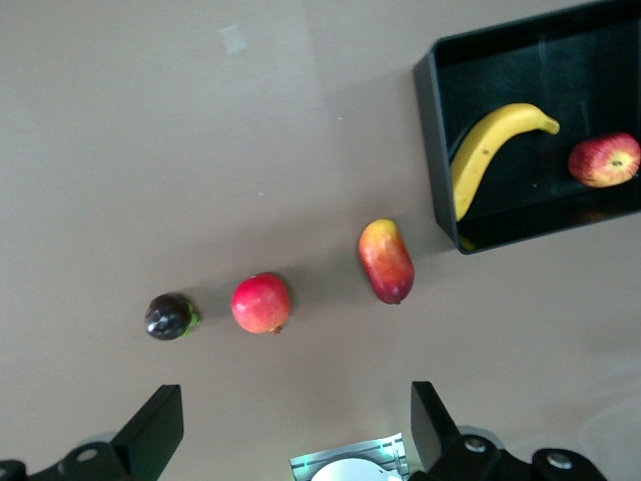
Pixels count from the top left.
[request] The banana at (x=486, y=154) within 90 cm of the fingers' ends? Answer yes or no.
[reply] Yes.
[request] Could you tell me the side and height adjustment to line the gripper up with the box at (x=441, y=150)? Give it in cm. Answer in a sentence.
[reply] The planar move that aligns the end effector with the box at (x=441, y=150) is 14.1 cm right and 14.3 cm up.
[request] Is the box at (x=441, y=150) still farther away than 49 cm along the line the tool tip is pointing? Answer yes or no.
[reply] No.
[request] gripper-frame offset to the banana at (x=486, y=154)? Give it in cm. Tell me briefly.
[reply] Go 21.8 cm right, 14.8 cm up and 34.5 cm forward.
